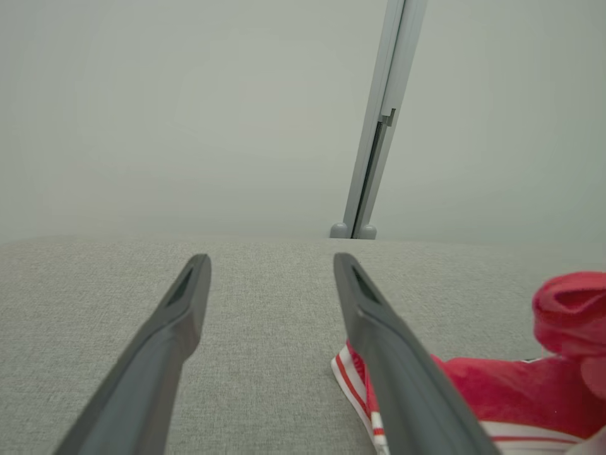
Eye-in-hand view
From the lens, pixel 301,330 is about 252 millimetres away.
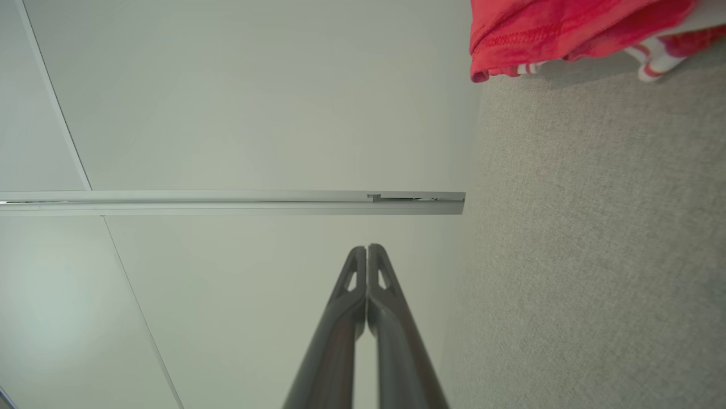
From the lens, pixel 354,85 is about 640 millimetres away.
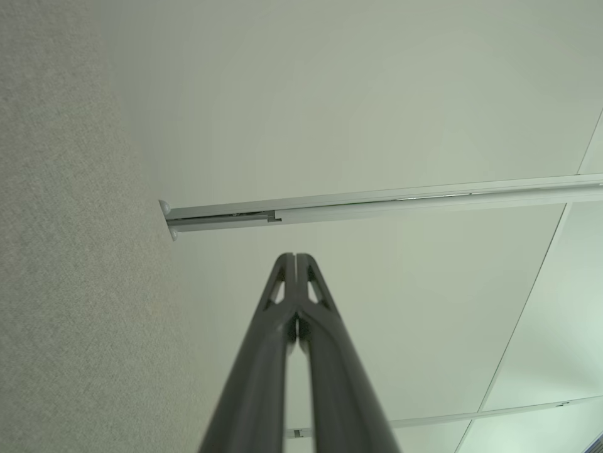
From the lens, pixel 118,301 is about 262 millimetres away.
